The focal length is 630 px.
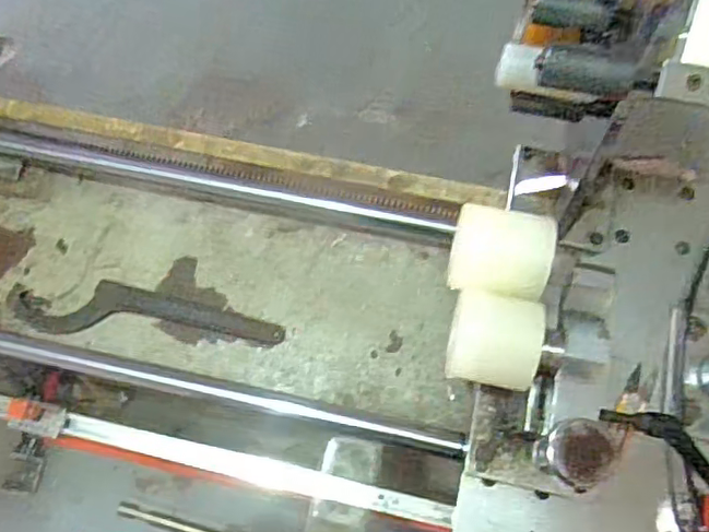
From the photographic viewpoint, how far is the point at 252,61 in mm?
1635

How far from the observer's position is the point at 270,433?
50.93 inches

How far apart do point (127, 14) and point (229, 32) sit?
294mm

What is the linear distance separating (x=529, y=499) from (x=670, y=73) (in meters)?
0.38

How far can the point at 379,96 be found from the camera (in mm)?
1640

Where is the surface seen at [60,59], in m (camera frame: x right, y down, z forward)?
(-0.798, -0.560, 1.698)

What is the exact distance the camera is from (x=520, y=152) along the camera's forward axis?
661mm

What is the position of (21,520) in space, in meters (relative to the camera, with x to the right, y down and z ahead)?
(-0.725, 0.554, 1.333)

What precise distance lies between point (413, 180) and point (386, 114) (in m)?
0.92

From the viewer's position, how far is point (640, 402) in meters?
0.60

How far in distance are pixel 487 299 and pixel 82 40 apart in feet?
5.22

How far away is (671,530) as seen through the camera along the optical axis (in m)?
0.59

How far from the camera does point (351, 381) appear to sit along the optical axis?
2.314ft

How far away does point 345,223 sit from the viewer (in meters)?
0.77

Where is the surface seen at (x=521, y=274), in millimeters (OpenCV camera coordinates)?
(126, 7, 480)

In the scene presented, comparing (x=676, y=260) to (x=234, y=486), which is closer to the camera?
(x=676, y=260)

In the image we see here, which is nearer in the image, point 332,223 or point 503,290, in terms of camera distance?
point 503,290

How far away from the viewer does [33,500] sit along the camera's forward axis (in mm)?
1329

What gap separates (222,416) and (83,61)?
1.05 metres

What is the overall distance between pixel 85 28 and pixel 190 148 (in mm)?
1154

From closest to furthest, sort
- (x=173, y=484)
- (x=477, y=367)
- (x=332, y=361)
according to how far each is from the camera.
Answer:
(x=477, y=367), (x=332, y=361), (x=173, y=484)

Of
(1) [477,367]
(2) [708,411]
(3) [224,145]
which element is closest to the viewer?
(1) [477,367]

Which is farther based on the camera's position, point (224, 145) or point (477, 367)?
point (224, 145)
